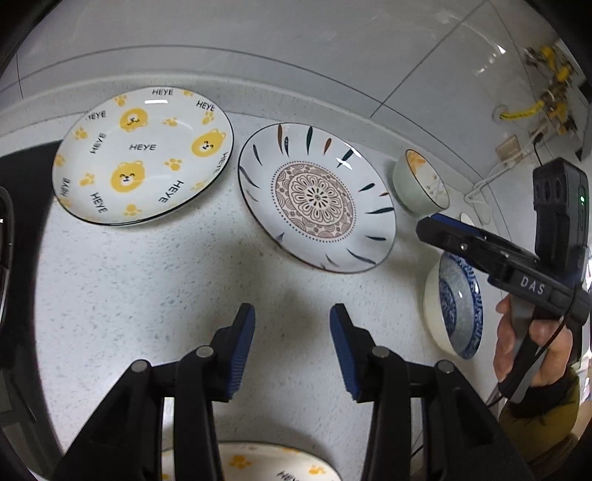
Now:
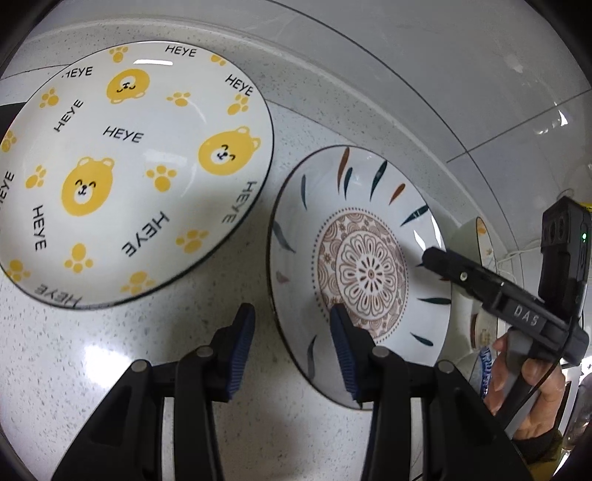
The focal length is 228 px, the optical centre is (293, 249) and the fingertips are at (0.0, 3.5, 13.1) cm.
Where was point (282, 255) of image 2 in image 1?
[250, 187]
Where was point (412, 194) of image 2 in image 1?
[339, 144]
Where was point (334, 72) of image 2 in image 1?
[263, 81]
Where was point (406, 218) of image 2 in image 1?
[340, 161]
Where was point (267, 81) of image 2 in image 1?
[222, 99]
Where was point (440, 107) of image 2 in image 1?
[344, 79]
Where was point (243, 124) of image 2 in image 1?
[213, 127]
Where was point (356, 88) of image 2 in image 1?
[281, 87]
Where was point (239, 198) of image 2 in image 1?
[220, 162]
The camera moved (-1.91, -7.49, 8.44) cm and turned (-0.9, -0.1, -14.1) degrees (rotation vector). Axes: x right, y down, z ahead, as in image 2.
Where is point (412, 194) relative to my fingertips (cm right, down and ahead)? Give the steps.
In image 1: (339, 144)
Lens distortion: too large to triangulate
Depth ≈ 19.4 cm
Right of the camera ≈ 11.5 cm
Down from the camera ≈ -5.3 cm
From the fingertips = (right, down, depth) - fingertips = (11.5, -5.3, 19.4) - (0.0, 3.5, 13.1) = (11.5, -8.8, 6.3) cm
Between the fingers? no
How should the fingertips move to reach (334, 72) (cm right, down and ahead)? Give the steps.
In image 1: (263, 81)
Lens distortion: too large to triangulate
Depth ≈ 14.8 cm
Right of the camera ≈ 3.5 cm
Down from the camera ≈ -15.1 cm
From the fingertips = (right, down, depth) - fingertips = (3.5, -15.1, 14.8) - (0.0, 3.5, 13.1) = (3.5, -18.6, 1.7) cm
Between the fingers? no
